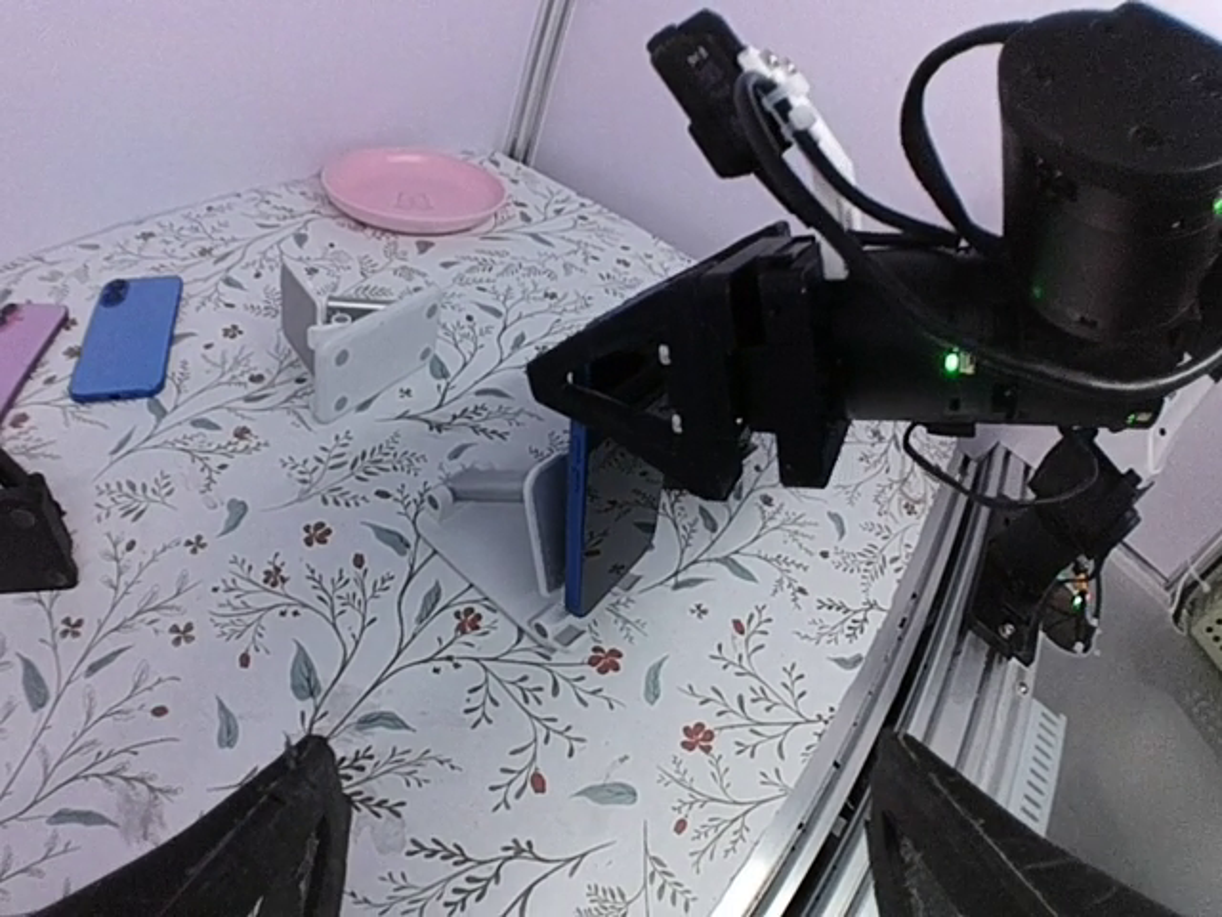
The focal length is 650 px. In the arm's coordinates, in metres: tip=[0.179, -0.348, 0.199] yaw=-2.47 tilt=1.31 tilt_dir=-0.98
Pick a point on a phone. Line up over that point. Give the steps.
Phone: at (125, 352)
Where the gripper would land: (463, 915)
Error right in the picture ≈ -0.293 m
Error up in the picture ≈ 0.283 m
Picture right, in the arm's axes = (cos(yaw), sin(yaw)) = (cos(-2.47), sin(-2.47)) = (-0.783, -0.622)
Picture up, in the arm's axes = (-sin(yaw), cos(yaw)) = (0.622, -0.783)
Move = error right * picture right + error up * picture up = -0.293 * (-0.783, -0.622) + 0.283 * (0.622, -0.783) = (0.405, -0.039) m
Target = tip + move = (0.179, -0.348) + (0.405, -0.039) = (0.584, -0.387) m
Distance to move = sqrt(0.405^2 + (-0.039)^2) = 0.407 m
Lined up already (within 0.02 m)? 0.407 >= 0.02, so no
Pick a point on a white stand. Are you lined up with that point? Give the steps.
White stand: at (493, 524)
Where the gripper would land: (463, 915)
Error right in the picture ≈ -0.009 m, ignoring height (the point only appears right of the landing spot because of the viewpoint)
Error up in the picture ≈ 0.212 m
Picture right, in the arm's axes = (cos(yaw), sin(yaw)) = (cos(-2.47), sin(-2.47)) = (-0.783, -0.622)
Picture up, in the arm's axes = (-sin(yaw), cos(yaw)) = (0.622, -0.783)
Move = error right * picture right + error up * picture up = -0.009 * (-0.783, -0.622) + 0.212 * (0.622, -0.783) = (0.139, -0.160) m
Target = tip + move = (0.179, -0.348) + (0.139, -0.160) = (0.318, -0.508) m
Distance to move = sqrt(0.139^2 + (-0.160)^2) = 0.212 m
Lined up (within 0.02 m)? 0.212 >= 0.02, so no
